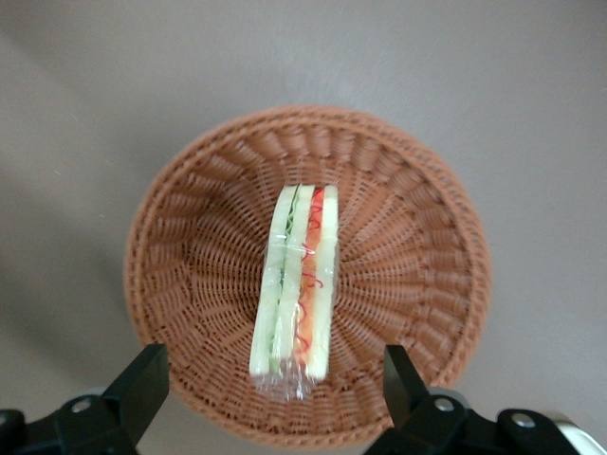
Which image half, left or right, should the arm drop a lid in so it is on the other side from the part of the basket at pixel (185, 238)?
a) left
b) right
b
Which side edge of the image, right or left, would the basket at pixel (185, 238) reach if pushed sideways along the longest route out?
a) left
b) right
b
